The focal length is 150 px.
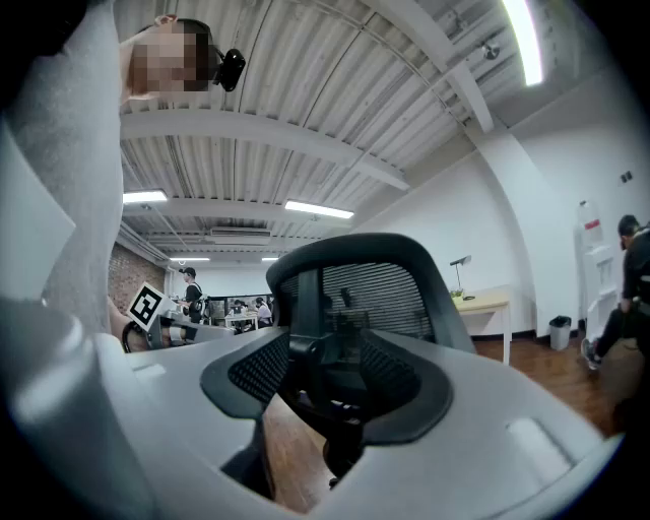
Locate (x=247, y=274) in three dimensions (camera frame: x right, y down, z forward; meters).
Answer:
(-2.579, 0.630, 4.637)

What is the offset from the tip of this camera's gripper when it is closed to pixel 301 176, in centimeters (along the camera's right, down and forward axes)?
(-40.5, -133.2, 219.1)

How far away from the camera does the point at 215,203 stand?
2.32m

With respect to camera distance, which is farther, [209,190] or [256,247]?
[256,247]

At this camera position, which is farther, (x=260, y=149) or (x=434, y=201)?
(x=434, y=201)

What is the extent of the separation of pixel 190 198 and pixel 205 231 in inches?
47.75

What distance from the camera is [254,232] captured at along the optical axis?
3333 mm

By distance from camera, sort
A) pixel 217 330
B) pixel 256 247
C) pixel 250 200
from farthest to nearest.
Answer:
pixel 256 247 → pixel 250 200 → pixel 217 330

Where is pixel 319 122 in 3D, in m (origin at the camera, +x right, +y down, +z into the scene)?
(-0.086, -1.566, 1.471)

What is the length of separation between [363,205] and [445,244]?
198.7 centimetres

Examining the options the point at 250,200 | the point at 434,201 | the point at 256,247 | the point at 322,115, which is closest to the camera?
the point at 322,115

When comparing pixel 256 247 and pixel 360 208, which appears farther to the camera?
pixel 256 247

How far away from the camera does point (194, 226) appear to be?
116.97 inches

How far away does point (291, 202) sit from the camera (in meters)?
2.01

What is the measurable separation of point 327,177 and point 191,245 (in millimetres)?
3992

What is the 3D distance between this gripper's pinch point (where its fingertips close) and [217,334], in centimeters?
17.2

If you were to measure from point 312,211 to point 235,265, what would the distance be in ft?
11.72

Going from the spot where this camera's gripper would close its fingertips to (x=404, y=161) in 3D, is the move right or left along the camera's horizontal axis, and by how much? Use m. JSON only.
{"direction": "right", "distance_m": 1.322}

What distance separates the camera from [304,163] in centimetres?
203.6

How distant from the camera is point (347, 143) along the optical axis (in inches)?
71.52

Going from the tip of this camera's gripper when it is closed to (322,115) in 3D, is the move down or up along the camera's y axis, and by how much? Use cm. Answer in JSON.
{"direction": "up", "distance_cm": 164.9}

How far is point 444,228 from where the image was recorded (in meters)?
2.03

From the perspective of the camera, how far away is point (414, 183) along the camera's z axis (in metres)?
2.33

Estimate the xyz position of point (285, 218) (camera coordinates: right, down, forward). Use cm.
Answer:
(-81.6, -73.1, 296.6)

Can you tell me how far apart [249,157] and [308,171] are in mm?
897

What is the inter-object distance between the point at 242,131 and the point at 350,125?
49.25 inches

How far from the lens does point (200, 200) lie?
7.191 ft
